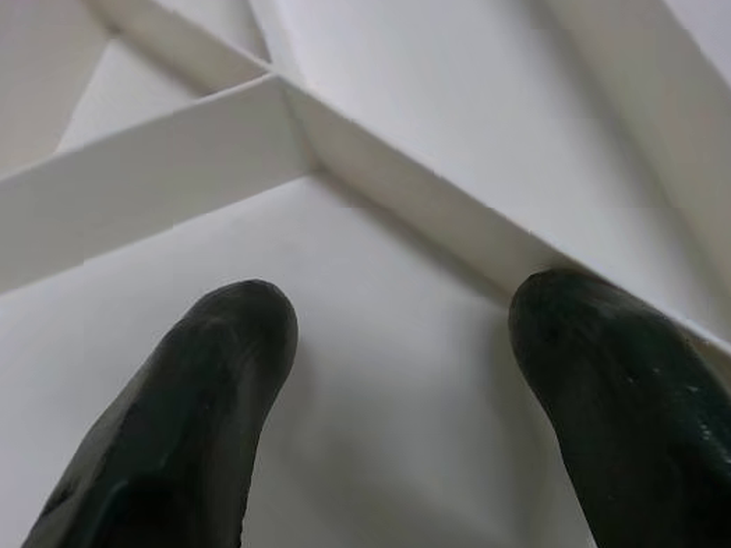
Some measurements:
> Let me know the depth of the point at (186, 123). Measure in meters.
0.120 m
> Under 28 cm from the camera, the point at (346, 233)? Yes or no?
Yes
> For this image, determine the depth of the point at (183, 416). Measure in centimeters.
6.1 cm
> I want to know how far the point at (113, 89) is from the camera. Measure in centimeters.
16.6 cm
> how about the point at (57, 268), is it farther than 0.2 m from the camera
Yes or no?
No
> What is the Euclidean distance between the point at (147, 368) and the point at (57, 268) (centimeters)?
9.0 cm
